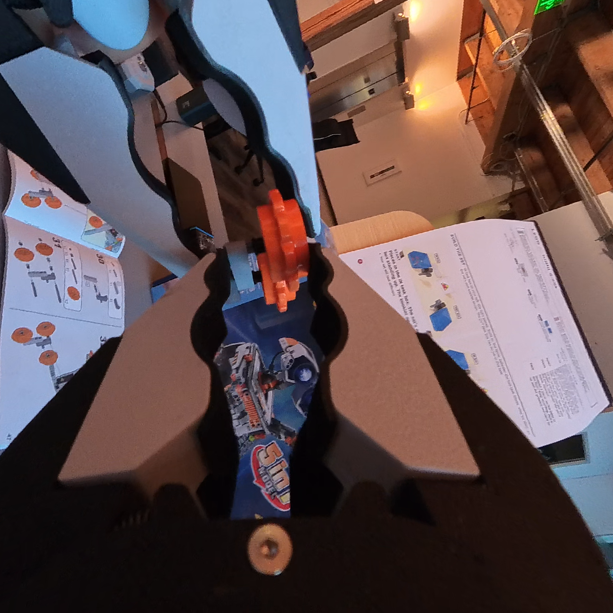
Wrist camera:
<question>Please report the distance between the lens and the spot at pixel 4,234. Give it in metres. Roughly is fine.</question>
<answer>0.29 m.</answer>
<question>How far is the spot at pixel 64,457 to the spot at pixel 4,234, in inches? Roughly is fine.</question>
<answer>My estimate is 13 in.</answer>
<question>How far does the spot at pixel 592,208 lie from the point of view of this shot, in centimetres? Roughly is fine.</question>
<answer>Around 400 cm.</answer>
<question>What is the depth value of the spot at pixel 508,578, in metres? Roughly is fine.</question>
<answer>It's about 0.05 m away.</answer>
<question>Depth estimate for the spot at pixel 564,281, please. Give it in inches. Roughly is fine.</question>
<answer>164 in, roughly.</answer>
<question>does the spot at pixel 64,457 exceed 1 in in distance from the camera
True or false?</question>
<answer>true</answer>
